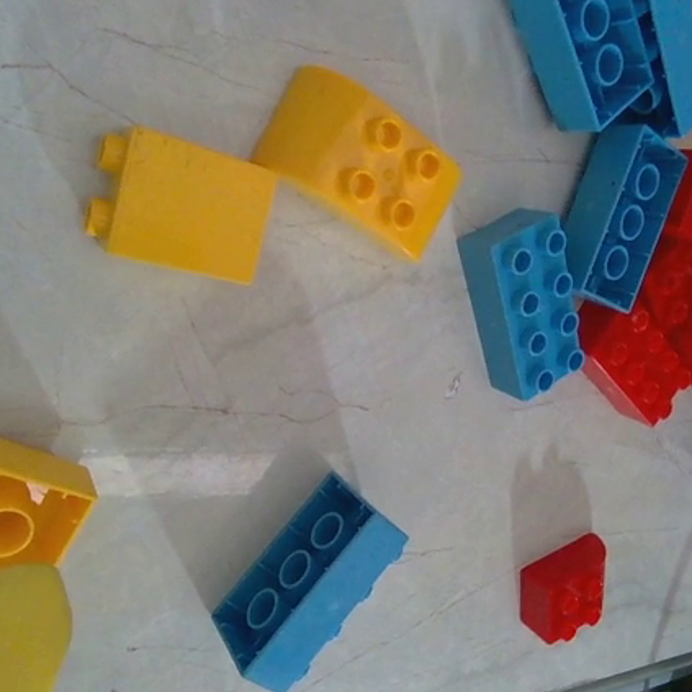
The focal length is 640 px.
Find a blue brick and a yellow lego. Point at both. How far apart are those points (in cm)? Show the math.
Blue brick: pixel (288, 606), depth ≈ 20.2 cm
Yellow lego: pixel (336, 139), depth ≈ 17.5 cm
Offset in the image plane ≈ 13.9 cm
Depth offset = 20.2 - 17.5 = 2.7 cm
Straight-line distance = sqrt(offset in the image plane^2 + depth offset^2) = sqrt(13.9^2 + 2.7^2) = 14.2 cm
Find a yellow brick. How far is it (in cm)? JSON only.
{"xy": [5, 506], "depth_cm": 15.2}
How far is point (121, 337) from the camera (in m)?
0.177
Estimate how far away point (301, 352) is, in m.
0.208
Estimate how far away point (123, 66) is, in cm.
16.0
